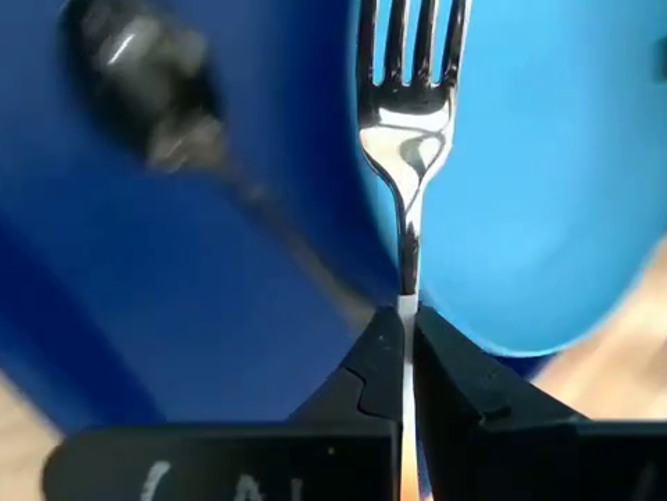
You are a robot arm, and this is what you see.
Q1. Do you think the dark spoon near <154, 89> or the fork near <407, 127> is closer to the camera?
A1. The fork.

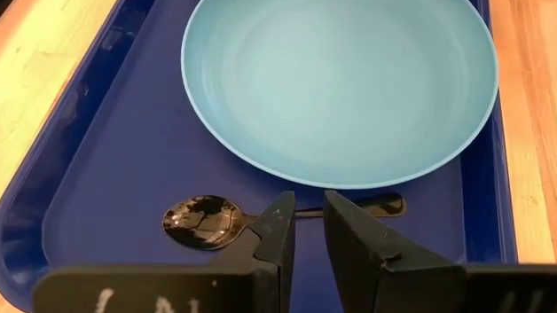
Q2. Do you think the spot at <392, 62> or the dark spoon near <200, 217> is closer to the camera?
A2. The dark spoon near <200, 217>.

